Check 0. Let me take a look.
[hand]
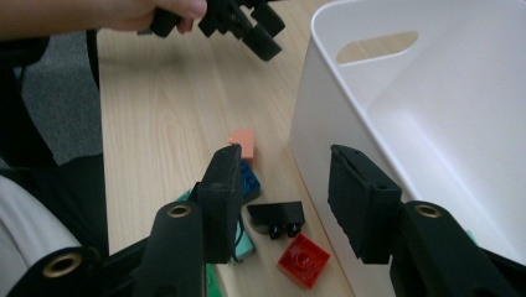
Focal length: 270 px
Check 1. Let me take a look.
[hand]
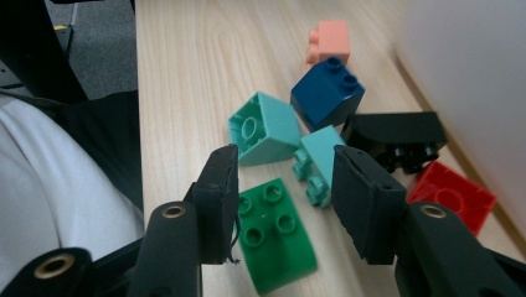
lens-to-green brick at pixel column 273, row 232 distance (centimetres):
12.6
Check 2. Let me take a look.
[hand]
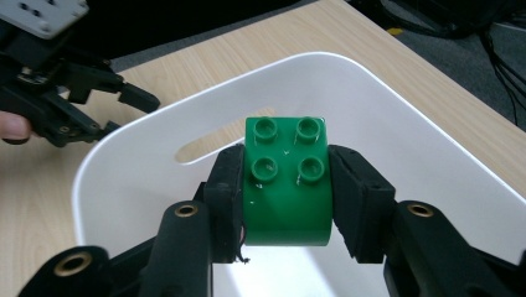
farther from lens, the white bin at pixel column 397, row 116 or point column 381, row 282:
point column 381, row 282
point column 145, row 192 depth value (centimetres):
18.9
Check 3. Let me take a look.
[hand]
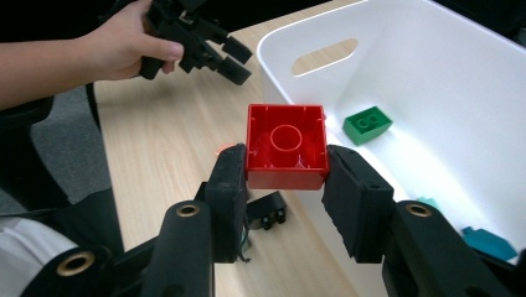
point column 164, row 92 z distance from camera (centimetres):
41.1
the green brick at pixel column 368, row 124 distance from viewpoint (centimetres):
32.2
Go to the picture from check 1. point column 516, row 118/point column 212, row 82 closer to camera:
point column 516, row 118
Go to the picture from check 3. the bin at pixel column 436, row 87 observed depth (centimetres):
27.7
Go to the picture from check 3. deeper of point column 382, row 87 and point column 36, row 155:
point column 36, row 155
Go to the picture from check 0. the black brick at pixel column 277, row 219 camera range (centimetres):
22.3
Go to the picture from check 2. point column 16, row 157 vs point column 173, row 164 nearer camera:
point column 173, row 164
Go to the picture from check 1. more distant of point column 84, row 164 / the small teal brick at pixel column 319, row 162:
point column 84, row 164
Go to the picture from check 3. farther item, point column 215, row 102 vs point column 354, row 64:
point column 215, row 102
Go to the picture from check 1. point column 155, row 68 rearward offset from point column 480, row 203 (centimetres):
7.8
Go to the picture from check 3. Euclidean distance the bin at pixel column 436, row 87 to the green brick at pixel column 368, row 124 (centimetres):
7.7
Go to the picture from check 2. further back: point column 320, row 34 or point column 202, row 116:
point column 320, row 34
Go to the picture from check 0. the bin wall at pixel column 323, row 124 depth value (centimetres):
18.2
